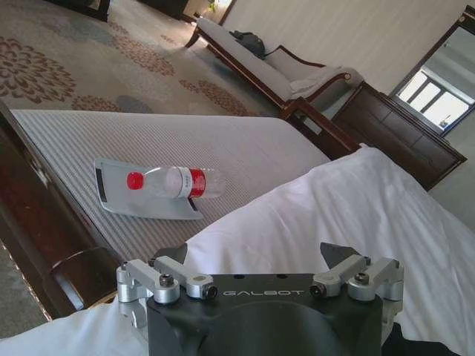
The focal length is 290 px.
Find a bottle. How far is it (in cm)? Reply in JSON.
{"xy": [165, 182], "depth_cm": 55.4}
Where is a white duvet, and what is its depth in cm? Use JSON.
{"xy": [358, 202], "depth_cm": 69.4}
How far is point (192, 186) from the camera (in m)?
0.585
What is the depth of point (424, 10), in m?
2.901
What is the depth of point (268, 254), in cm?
32.6
